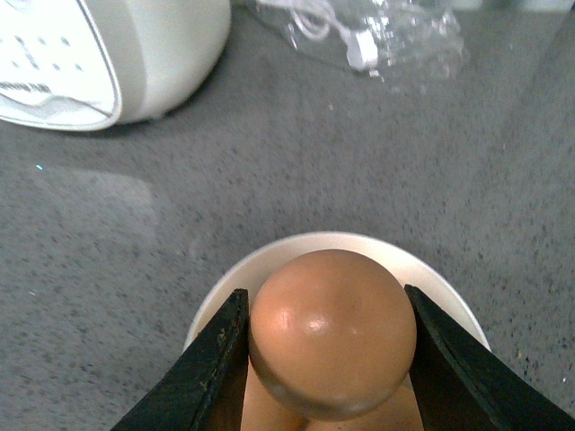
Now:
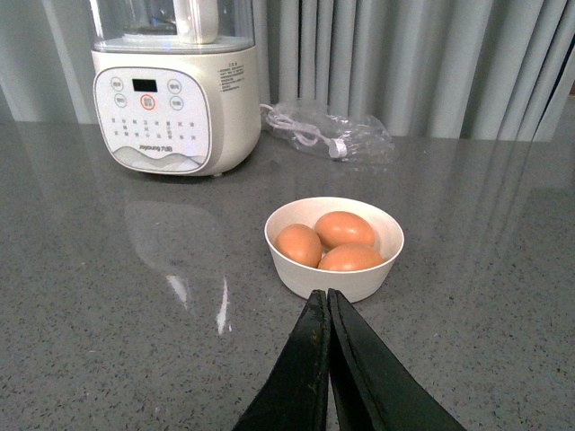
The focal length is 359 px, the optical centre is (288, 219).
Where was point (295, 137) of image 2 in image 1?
[292, 24]
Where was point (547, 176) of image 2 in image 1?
out of view
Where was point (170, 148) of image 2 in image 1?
[45, 87]
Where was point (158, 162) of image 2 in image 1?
[36, 109]
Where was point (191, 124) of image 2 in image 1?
[64, 41]
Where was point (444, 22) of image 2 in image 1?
out of view
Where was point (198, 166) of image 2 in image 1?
[105, 117]
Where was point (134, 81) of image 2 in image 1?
out of view
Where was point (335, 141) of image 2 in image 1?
[358, 38]
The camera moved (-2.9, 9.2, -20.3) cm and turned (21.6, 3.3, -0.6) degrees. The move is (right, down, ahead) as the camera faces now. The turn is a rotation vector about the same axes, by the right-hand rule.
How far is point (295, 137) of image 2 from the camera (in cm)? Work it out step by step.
Same point in image 1: (292, 24)
Lens distortion: small
With the camera's turn undone = (292, 24) rotated by (-21.6, -3.3, 0.6) degrees = (273, 175)
Parallax in y = 175 − 137 = 38 px
Pixels from centre = 175 − 219 = -44 px
Depth = (focal length × move down − pixels from centre × move ahead) ÷ parallax = (359 × 9.2 − (-44) × (-20.3)) ÷ 38 = (3302.8 − 893.2) ÷ 38 = 2409.6 ÷ 38 = 63.4 cm
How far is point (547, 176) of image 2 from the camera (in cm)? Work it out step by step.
Same point in image 1: out of view, so can't triangulate
Depth ≈ 53.3 cm
